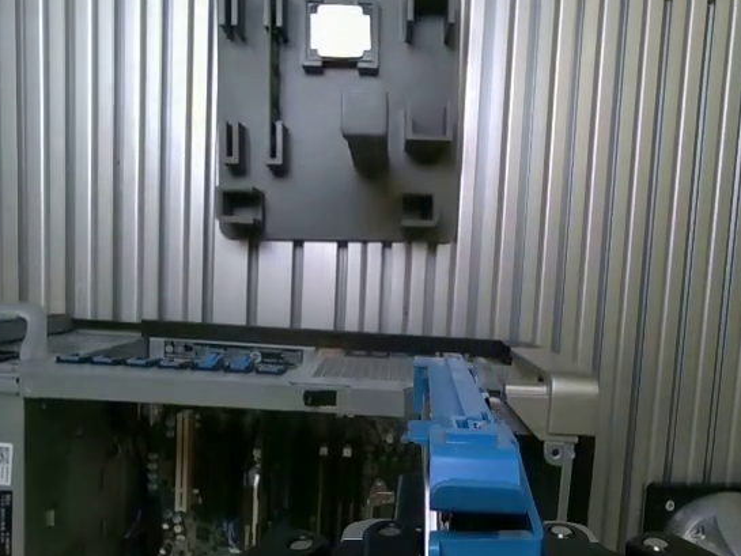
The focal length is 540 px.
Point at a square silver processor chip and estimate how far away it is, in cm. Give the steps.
Pixel: (339, 26)
Endpoints: (310, 31), (370, 31)
Size in pixels = 370 - 310 = 60 px
Physical size ≈ 5.1 cm
Distance = focal length × physical size / size in pixels = 540 × 5.1 / 60 = 45.9 cm
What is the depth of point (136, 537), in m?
0.451
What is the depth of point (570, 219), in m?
0.495
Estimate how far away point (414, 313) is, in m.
0.491
